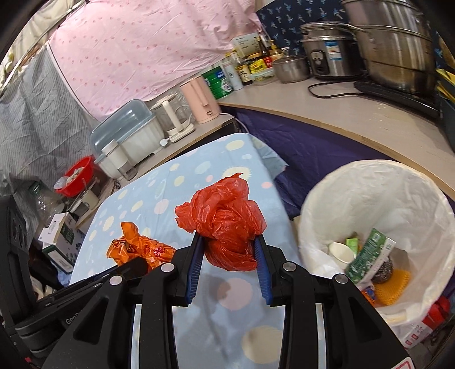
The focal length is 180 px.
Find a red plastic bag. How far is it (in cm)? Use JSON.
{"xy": [221, 213], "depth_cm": 10.5}
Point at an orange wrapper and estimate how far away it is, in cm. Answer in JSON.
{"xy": [133, 245], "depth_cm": 16.2}
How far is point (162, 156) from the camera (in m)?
0.767
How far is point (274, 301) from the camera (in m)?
0.062
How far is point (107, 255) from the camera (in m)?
0.142
